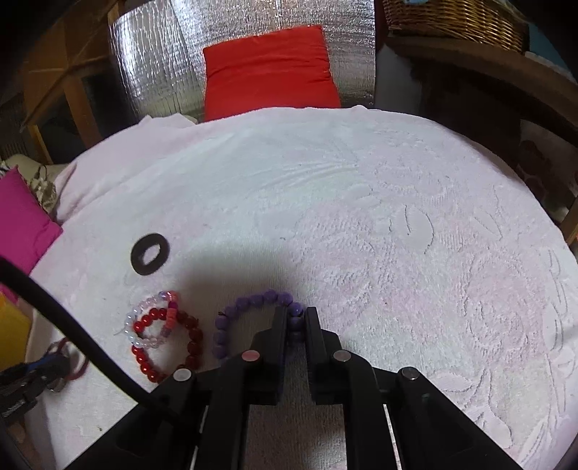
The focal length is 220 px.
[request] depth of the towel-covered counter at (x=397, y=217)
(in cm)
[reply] about 18.2cm
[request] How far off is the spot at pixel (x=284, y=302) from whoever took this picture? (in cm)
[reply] about 13.8cm
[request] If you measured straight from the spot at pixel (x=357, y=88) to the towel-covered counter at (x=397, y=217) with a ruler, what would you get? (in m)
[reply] about 0.776m
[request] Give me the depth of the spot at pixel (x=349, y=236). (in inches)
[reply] about 6.8in
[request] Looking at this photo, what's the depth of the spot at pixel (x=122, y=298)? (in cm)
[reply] about 15.8cm
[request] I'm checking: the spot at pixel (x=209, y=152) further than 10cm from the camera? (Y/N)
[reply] Y
